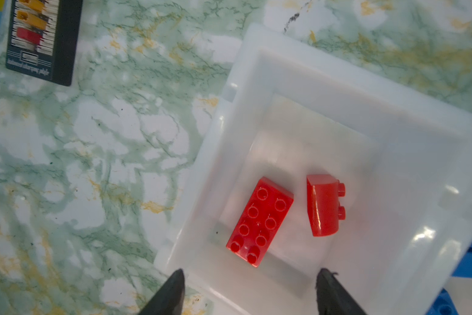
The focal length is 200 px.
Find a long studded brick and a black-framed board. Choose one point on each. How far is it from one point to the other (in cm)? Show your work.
Long studded brick: pixel (258, 220), depth ~ 16.8 cm
Black-framed board: pixel (43, 32), depth ~ 20.5 cm
Offset across the image ~ 27.3 cm
Depth offset = 20.5 - 16.8 = 3.7 cm
Distance = sqrt(offset across the image**2 + depth offset**2) = sqrt(27.3**2 + 3.7**2) = 27.5 cm
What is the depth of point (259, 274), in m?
0.188
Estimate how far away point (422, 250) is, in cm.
9.4
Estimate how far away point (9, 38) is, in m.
0.214
